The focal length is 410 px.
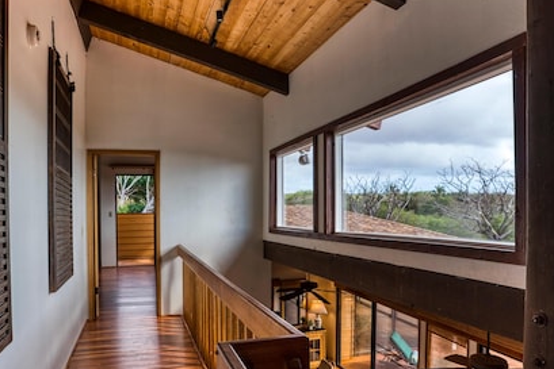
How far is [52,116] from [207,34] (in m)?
2.55

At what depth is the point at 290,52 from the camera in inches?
197

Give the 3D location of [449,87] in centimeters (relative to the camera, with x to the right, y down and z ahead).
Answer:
(119, -68, 303)

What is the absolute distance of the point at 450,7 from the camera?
2917 millimetres

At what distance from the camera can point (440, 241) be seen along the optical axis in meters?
3.06

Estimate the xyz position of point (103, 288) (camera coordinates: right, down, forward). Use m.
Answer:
(-3.11, 1.87, 6.93)

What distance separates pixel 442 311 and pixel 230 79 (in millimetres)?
4435

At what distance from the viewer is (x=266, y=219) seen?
6304 mm

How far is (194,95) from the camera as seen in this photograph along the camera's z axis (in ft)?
19.9

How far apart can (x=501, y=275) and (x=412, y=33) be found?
1.89 metres

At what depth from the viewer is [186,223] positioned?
5.91 meters

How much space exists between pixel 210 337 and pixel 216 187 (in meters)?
3.23

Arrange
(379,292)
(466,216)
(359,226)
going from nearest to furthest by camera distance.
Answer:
1. (466,216)
2. (379,292)
3. (359,226)

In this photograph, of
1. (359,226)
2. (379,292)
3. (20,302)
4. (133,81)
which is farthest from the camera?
(133,81)

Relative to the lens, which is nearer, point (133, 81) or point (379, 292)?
point (379, 292)

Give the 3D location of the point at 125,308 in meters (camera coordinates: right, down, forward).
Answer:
(-2.16, 1.77, 5.50)

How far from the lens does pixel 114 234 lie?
9.96 metres

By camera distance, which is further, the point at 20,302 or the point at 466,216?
the point at 466,216

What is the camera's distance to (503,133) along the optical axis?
2.75 m

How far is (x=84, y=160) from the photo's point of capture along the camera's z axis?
17.2 ft

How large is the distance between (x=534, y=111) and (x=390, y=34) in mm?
2044

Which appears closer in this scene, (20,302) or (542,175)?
(542,175)

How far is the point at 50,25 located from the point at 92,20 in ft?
5.57
